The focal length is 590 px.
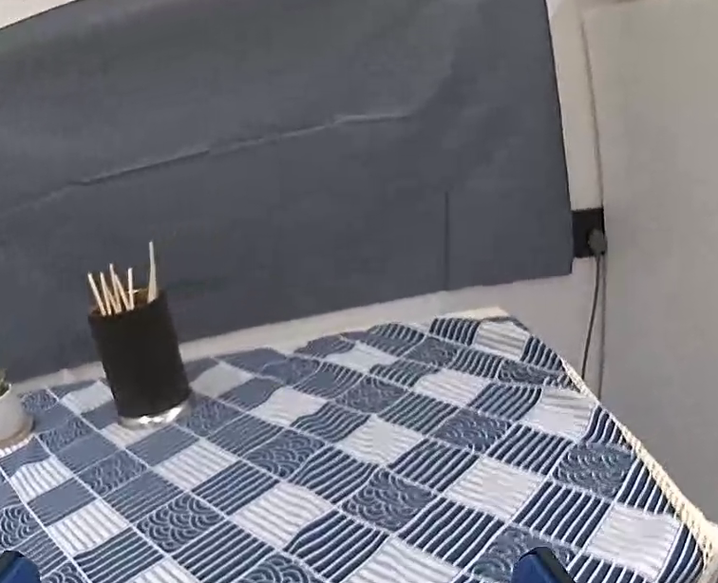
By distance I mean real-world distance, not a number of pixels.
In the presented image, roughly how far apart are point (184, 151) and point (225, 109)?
0.300ft

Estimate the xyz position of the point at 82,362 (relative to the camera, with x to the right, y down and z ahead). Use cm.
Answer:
(-48.6, 11.5, 94.5)

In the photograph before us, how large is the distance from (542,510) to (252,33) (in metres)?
0.758

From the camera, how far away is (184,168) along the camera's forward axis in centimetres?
87.7

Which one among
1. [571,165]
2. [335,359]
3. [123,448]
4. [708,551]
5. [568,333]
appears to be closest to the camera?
[708,551]

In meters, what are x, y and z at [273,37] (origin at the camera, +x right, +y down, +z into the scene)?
(-0.118, -0.397, 0.840)

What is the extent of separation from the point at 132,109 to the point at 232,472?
57.8 centimetres

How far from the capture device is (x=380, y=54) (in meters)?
0.875

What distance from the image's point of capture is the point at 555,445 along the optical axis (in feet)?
1.908

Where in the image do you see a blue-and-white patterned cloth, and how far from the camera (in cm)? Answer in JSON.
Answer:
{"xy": [318, 512], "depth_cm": 52.9}

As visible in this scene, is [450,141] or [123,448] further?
[450,141]

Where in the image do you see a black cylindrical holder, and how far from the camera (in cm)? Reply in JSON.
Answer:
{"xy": [140, 362], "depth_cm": 70.1}

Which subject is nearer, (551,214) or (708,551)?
(708,551)

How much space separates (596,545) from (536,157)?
69.4cm

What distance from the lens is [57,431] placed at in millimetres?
734

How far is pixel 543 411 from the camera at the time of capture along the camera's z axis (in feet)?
2.117

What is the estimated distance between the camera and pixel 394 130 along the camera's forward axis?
915mm

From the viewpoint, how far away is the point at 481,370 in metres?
0.757

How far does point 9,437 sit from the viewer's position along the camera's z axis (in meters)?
0.715
